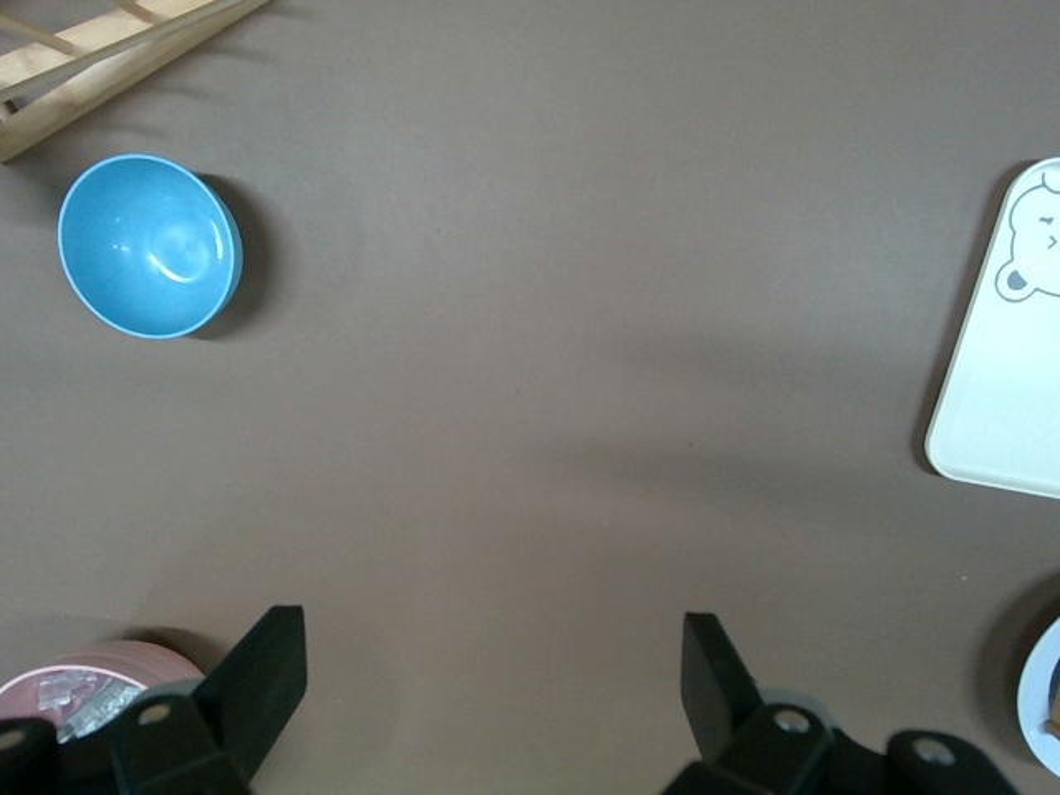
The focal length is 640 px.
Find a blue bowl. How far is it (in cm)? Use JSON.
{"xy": [149, 239], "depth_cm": 51.1}
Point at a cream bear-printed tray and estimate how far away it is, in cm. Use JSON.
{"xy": [996, 423], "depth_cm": 54.5}
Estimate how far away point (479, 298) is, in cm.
53.4
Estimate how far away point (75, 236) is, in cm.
48.0
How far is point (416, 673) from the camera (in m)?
0.61
